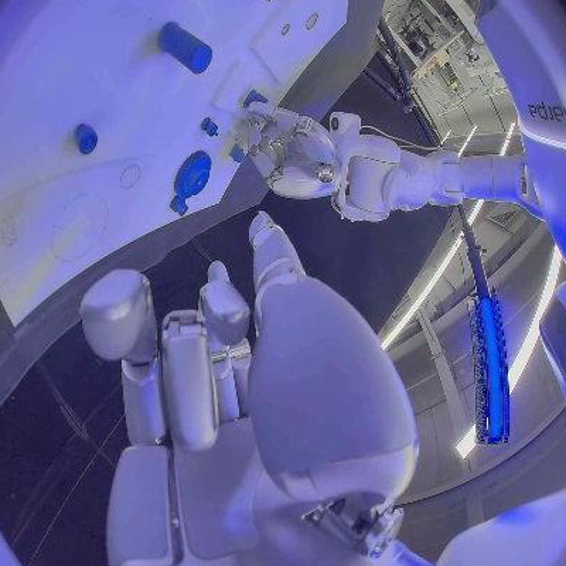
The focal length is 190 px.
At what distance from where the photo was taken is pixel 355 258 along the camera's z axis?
3.709ft

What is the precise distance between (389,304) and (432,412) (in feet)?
6.78

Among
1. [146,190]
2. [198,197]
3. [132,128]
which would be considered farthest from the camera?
[198,197]

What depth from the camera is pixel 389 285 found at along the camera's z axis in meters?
1.19

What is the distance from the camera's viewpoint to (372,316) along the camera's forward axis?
3.985ft

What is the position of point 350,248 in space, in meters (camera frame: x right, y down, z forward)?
(0.404, -0.170, 1.108)

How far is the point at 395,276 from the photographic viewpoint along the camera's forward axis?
1.19 metres

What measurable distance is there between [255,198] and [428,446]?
3173 mm

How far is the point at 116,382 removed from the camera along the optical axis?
0.48 m

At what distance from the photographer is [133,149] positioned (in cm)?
11.6

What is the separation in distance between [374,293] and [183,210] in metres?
1.21

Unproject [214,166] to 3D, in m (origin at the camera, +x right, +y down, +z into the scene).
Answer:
(-0.109, -0.155, 0.279)

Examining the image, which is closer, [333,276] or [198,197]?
[198,197]

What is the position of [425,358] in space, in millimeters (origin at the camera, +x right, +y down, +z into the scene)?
(2063, 824, 2226)

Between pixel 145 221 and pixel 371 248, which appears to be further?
pixel 371 248

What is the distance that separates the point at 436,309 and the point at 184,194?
149.31 inches

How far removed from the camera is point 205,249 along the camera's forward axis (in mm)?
885

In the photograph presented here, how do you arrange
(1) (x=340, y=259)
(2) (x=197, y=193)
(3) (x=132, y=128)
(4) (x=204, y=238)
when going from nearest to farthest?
(3) (x=132, y=128) < (2) (x=197, y=193) < (4) (x=204, y=238) < (1) (x=340, y=259)

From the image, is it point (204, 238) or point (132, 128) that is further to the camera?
point (204, 238)

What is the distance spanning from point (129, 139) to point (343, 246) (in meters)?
1.10

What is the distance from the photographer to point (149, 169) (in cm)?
15.7

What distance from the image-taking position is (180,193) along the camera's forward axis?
224 mm

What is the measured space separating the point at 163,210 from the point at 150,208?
0.03 meters
